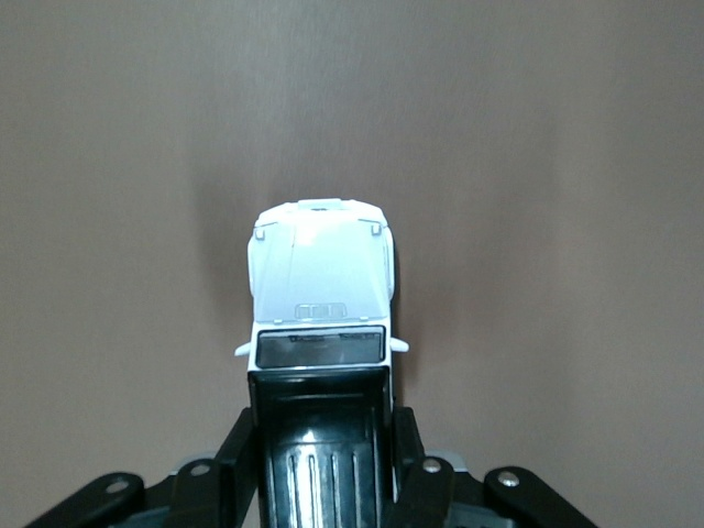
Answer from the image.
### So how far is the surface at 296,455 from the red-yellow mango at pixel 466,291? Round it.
I don't see a red-yellow mango.

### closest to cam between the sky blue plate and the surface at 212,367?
I don't see any sky blue plate in this image.

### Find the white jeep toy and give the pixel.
319,297

